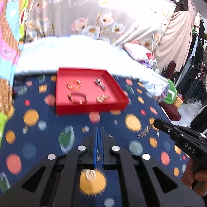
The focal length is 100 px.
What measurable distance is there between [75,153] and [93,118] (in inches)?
9.30

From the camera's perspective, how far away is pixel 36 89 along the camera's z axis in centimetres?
32.1

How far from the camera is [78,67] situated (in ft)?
1.432

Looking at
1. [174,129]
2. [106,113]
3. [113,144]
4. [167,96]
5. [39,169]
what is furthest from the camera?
[167,96]

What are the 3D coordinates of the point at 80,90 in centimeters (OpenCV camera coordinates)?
(-9.2, -5.0, 38.4)

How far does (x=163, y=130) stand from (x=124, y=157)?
133 millimetres

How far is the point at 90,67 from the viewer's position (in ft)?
1.622

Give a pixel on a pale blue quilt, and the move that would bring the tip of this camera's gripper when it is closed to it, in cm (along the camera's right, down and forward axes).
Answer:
(75, 51), offset (-20.6, -43.8, 52.4)

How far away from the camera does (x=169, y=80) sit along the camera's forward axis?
1116 mm

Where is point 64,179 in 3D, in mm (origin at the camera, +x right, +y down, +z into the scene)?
(-23, 46, 43)

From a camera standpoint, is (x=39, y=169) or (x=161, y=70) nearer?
(x=39, y=169)

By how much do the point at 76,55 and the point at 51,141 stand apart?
1.878 feet

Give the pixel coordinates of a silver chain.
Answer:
[144, 131]

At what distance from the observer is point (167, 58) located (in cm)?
111.1

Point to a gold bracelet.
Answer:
[74,84]

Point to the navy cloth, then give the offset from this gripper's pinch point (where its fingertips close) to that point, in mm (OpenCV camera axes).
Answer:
[35,143], offset (-164, 67, 58)

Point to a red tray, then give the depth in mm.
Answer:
(92,106), 293 mm

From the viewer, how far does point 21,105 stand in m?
0.248

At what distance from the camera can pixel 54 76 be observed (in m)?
0.411

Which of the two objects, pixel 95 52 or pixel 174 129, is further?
pixel 95 52

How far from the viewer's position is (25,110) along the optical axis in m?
0.241

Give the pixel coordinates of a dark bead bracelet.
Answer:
[77, 98]

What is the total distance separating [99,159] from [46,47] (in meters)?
0.839
